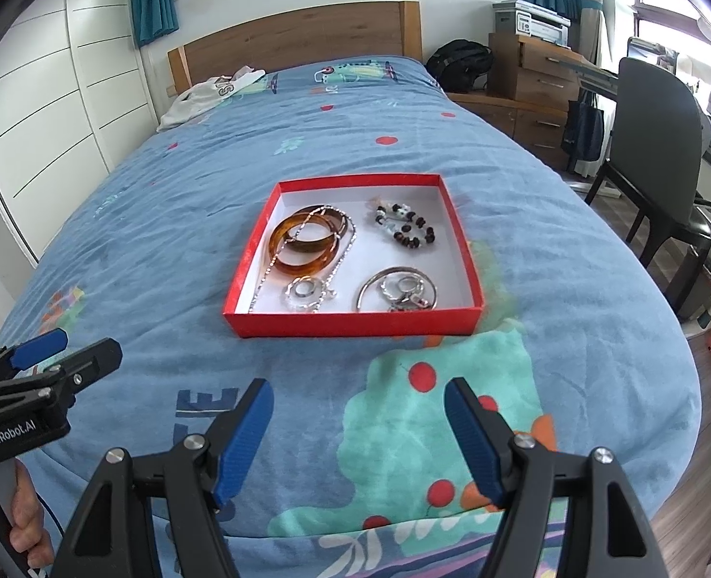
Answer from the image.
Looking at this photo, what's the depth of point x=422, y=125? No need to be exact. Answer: I'd estimate 59 cm.
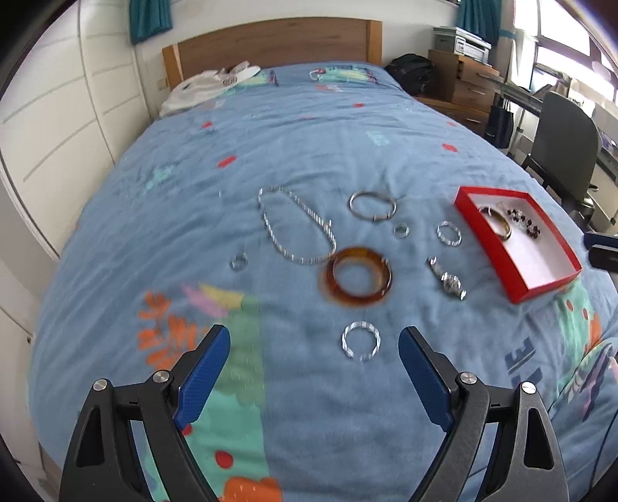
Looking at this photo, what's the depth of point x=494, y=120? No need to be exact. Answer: I'd estimate 110 cm.
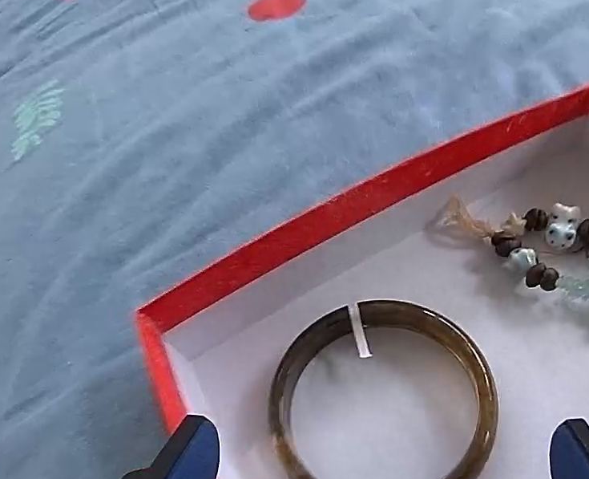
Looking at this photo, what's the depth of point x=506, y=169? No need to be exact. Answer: I'd estimate 18 cm.
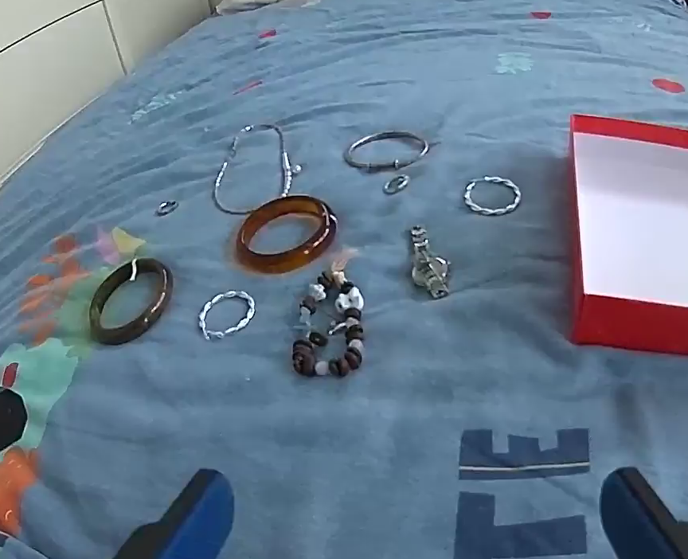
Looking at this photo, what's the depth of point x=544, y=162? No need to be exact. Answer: I'd estimate 35 cm.
